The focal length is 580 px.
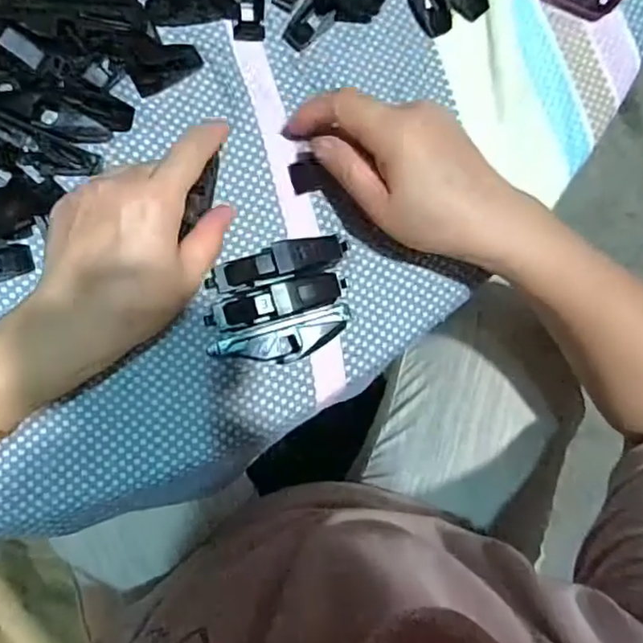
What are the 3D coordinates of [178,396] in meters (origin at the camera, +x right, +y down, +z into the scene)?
(-0.080, 0.042, 0.319)

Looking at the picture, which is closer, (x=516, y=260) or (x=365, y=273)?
(x=516, y=260)

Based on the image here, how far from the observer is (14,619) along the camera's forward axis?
31.61 inches

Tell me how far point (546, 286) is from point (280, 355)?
5.71 inches

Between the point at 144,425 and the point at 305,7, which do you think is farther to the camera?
the point at 305,7

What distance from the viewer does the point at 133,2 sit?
32.4cm

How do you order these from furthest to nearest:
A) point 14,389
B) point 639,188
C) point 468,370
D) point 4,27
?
point 639,188 → point 468,370 → point 4,27 → point 14,389

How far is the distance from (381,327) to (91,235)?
16.8 centimetres

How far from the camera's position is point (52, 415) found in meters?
0.305

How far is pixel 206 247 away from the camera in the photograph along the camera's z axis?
0.305m

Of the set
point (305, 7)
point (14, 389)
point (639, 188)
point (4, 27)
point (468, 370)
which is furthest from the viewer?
point (639, 188)

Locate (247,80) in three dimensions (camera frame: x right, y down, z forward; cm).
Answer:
(-4.4, -14.2, 34.7)

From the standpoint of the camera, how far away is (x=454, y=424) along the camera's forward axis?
0.473 metres

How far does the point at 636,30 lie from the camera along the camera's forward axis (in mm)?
409

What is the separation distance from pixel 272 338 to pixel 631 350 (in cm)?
20.0

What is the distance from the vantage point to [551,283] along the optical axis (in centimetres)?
30.5

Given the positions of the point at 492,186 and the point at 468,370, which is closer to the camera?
the point at 492,186

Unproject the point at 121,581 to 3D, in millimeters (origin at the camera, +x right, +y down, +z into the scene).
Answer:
(-152, 197, 429)

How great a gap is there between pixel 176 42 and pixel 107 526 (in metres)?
0.343

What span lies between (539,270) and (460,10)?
0.183m

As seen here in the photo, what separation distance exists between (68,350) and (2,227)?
0.097 m

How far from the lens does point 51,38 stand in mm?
303

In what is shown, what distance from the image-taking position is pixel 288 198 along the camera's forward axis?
344 millimetres
